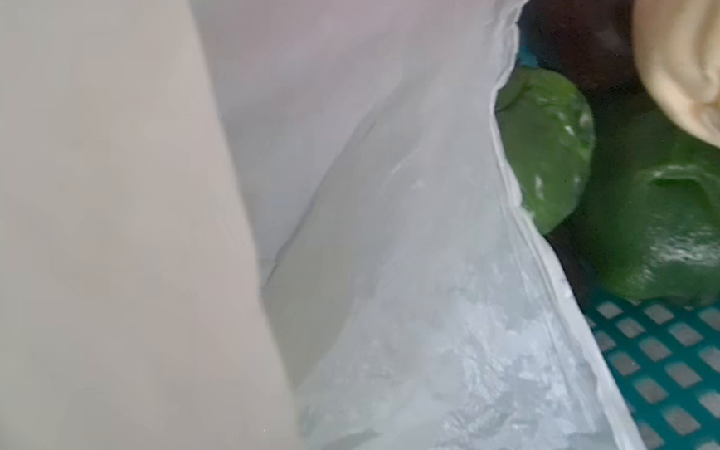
**Find which of the point at [639, 217] and the point at [695, 23] lies farther from the camera.**
the point at [639, 217]

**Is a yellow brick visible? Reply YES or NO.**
NO

**Locate a dark green fruit and estimate the distance from the camera (mm).**
[680, 221], 197mm

**How far is the point at [675, 193] from me, looking through this camera? (in mm)**
195mm

